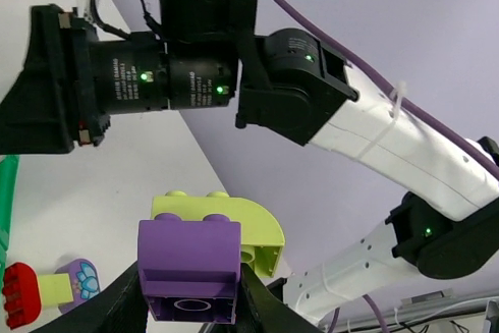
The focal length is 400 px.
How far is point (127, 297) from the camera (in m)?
0.11
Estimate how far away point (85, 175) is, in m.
0.55
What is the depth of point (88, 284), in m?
0.45
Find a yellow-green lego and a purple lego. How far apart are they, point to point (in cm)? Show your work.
Yellow-green lego: at (262, 232), depth ≈ 14.0 cm
Purple lego: at (189, 260), depth ≈ 12.0 cm
Gap in the image plane ≈ 2.6 cm
Depth gap = 14.0 - 12.0 = 2.0 cm
Straight-line distance = √(gap in the image plane² + depth gap²) = √(2.6² + 2.0²) = 3.3 cm
